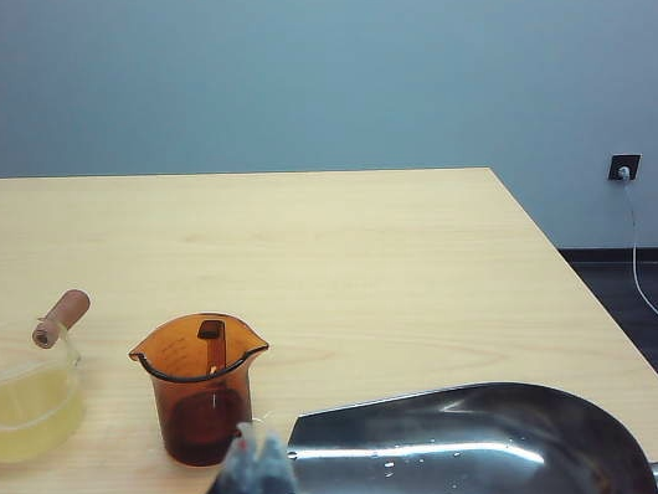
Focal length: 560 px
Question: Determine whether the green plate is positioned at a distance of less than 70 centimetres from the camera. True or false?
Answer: There isn't a green plate in this view.

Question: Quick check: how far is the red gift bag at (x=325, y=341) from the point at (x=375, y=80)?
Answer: I'd need a view that shows the red gift bag, and this one doesn't.

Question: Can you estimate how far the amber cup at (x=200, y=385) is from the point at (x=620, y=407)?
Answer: 24.6 centimetres

